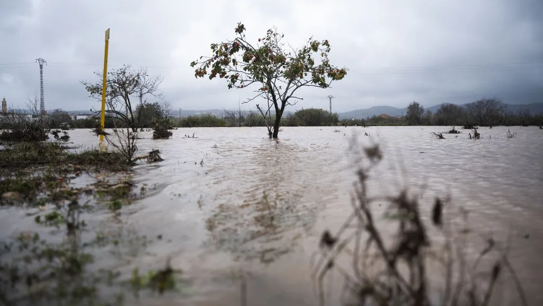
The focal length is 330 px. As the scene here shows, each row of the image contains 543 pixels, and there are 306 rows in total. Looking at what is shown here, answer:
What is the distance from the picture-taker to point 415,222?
1290mm

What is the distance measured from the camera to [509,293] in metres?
1.74

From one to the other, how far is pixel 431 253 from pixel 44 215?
330 centimetres

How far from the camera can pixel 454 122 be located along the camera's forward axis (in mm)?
35125

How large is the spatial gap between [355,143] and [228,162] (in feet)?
16.9

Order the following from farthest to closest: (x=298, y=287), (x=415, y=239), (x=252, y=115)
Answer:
(x=252, y=115) → (x=298, y=287) → (x=415, y=239)

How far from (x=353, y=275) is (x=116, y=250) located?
64.7 inches

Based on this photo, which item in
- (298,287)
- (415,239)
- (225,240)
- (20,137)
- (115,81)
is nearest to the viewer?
(415,239)

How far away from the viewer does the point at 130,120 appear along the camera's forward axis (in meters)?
21.6

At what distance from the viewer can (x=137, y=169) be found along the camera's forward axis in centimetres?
609

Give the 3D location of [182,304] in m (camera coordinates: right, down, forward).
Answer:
(-0.46, 0.78, 1.67)

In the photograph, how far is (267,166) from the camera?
6.34 metres

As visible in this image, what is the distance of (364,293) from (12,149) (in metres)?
10.6

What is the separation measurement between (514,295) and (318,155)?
646cm

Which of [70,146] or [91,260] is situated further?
[70,146]

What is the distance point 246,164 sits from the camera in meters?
6.57

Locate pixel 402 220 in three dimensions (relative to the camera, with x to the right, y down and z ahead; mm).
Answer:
(540, 277, 1345)

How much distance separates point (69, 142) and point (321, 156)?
9.76m

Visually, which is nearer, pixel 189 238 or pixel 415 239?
pixel 415 239

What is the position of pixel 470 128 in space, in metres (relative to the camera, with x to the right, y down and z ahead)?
(12.97, -1.61, 21.20)

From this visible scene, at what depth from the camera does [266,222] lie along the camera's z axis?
9.66 feet

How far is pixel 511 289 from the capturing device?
178cm

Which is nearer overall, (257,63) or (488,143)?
(488,143)
